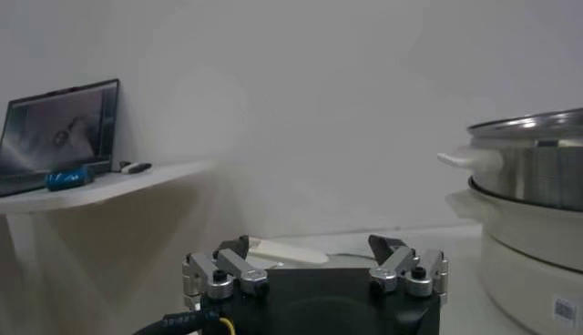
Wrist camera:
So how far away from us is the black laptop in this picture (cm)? 75.2 cm
